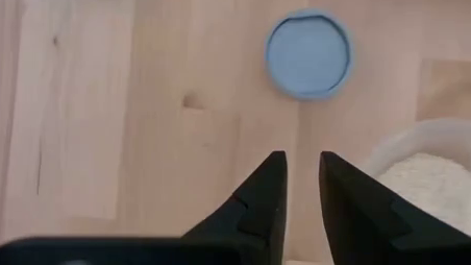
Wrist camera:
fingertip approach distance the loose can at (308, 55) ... 145 millimeters
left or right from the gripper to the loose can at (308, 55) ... Right
